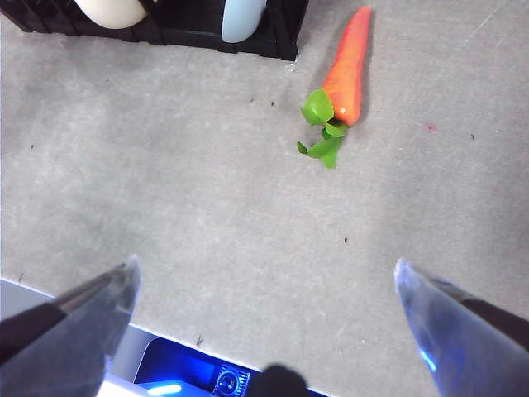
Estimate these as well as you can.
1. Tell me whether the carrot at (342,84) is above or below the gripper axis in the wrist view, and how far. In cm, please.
4.4 centimeters up
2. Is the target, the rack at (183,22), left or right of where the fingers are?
left
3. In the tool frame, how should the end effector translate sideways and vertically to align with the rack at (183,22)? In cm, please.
10.1 centimeters left, 10.4 centimeters up
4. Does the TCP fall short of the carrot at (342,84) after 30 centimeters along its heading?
nope
